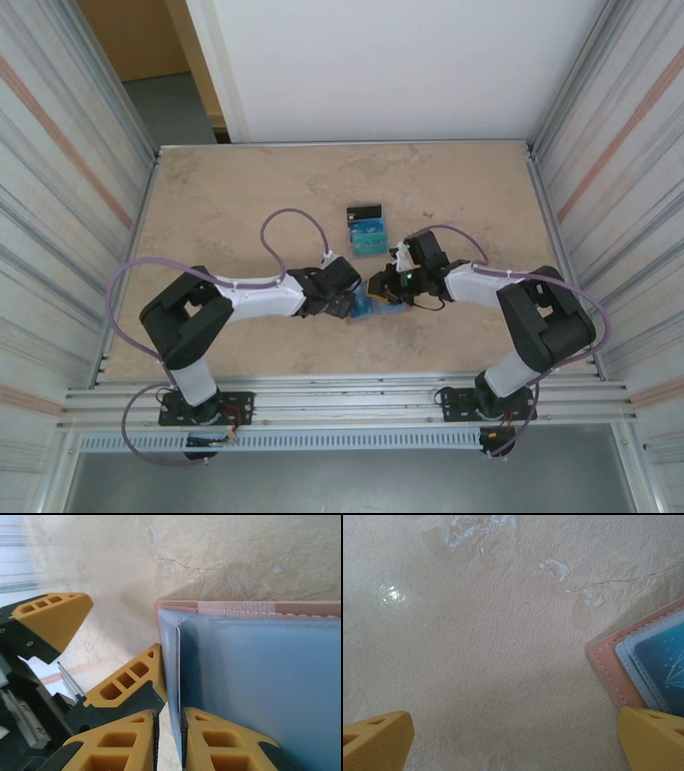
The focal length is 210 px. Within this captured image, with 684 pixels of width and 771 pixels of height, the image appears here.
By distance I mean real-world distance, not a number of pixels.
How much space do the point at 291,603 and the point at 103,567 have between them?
0.177 m

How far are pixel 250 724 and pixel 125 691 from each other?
72 millimetres

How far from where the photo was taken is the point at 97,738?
0.215 ft

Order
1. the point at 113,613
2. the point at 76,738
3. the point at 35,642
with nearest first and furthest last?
the point at 76,738, the point at 35,642, the point at 113,613

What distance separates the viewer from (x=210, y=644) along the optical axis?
8.7 centimetres

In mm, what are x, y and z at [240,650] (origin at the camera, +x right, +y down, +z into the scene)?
(26, 3, 76)

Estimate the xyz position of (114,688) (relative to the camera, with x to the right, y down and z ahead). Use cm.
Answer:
(-3.3, 2.8, 12.6)

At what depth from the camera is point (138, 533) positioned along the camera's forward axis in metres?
0.144

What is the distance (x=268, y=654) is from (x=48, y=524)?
1.217ft

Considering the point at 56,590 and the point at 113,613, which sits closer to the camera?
the point at 113,613

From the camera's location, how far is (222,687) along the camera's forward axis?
0.084m

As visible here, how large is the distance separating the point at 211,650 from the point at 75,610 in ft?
0.517

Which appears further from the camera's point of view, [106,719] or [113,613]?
[113,613]

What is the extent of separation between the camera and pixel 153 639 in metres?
0.168

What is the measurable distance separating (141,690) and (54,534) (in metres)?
0.299

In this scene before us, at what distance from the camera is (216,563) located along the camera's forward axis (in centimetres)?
10.1

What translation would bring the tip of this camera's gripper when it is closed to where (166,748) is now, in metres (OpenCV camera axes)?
(-0.003, 0.071, 0.113)

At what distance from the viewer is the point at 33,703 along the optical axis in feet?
0.474

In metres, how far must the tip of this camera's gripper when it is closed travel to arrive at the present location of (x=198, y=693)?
0.016

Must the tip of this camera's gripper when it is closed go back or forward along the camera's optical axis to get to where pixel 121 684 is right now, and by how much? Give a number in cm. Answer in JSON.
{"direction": "forward", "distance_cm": 3.1}

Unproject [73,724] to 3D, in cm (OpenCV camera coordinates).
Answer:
(-5.1, 4.4, 11.1)

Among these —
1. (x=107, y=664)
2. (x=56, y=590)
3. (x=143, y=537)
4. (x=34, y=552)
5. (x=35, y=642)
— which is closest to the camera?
(x=143, y=537)

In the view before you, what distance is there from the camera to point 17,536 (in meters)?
0.556

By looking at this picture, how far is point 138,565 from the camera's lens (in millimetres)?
154

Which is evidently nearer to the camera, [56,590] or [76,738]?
[76,738]

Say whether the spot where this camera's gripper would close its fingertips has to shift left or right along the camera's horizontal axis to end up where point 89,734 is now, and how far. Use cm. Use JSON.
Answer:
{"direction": "left", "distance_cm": 2.7}
